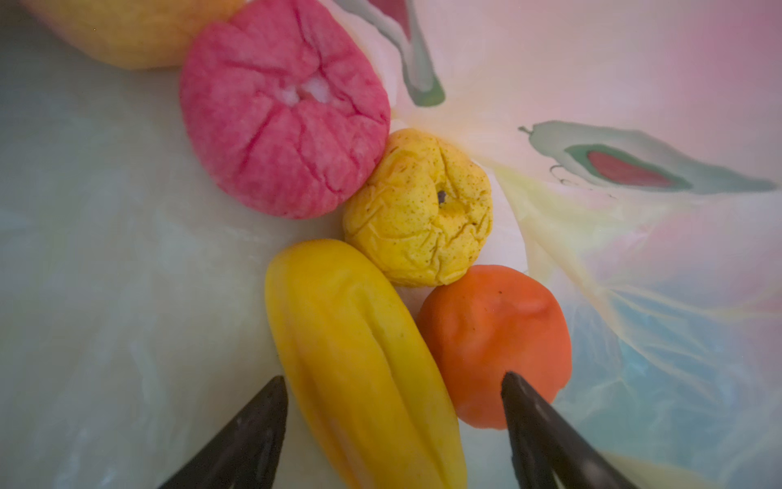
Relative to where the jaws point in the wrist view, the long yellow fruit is 0.012 meters up.
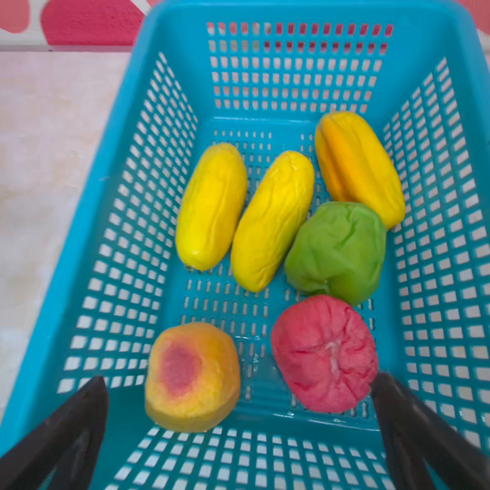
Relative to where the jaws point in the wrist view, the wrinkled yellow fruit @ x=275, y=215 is 0.002 meters up.
